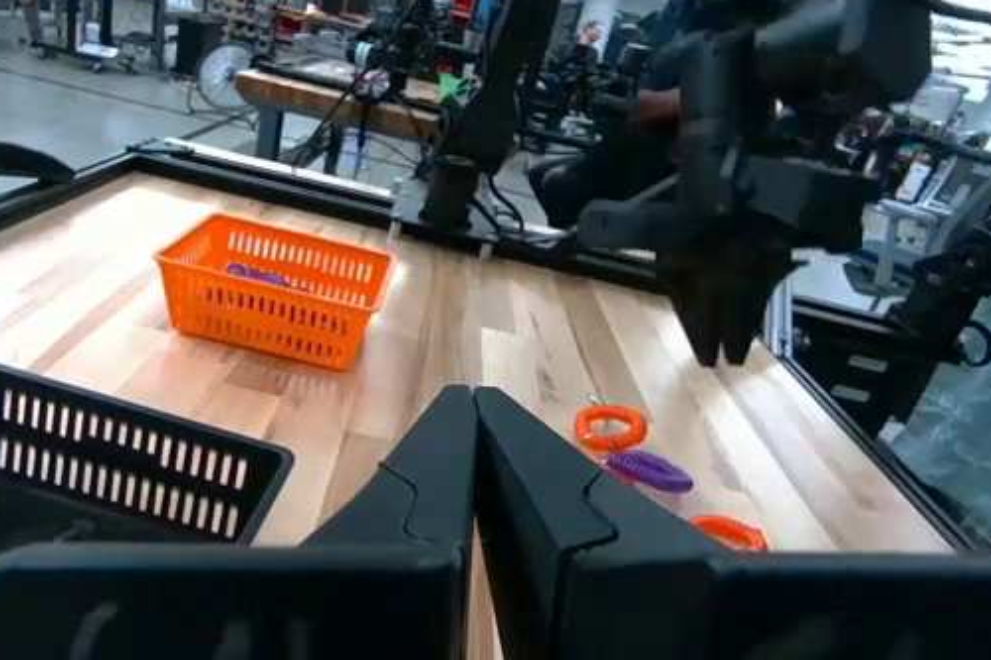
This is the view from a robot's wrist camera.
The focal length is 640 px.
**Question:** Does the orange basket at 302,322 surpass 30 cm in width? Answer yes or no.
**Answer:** no

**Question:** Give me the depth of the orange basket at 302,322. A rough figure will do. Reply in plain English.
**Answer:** The z-distance from the camera to the orange basket at 302,322 is 43 cm.

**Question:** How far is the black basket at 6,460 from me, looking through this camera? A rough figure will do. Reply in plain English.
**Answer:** Relative to the camera, the black basket at 6,460 sits at a depth of 29 cm.

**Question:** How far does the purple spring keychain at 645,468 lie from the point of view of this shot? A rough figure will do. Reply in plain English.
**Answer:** The distance from the camera to the purple spring keychain at 645,468 is 40 cm.

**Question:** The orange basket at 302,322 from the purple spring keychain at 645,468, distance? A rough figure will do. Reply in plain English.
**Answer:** The segment joining the orange basket at 302,322 and the purple spring keychain at 645,468 has a length of 24 cm.

